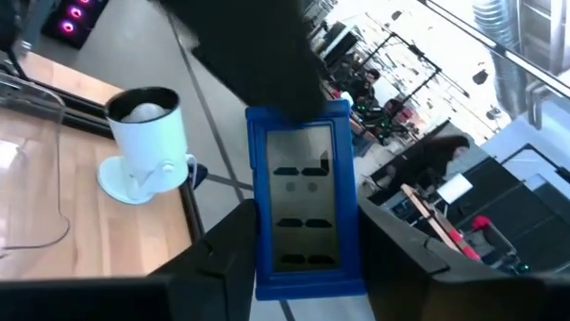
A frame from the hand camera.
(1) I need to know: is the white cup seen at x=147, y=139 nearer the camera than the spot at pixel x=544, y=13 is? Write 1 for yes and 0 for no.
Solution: 1
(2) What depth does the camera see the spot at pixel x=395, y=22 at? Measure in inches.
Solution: 164.2 in
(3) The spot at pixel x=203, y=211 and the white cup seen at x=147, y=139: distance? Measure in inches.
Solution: 63.1 in
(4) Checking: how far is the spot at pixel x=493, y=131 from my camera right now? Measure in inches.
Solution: 148.6 in
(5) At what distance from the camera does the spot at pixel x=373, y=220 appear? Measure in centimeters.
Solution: 8.6 cm
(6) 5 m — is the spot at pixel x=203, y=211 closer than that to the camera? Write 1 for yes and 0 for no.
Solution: 1
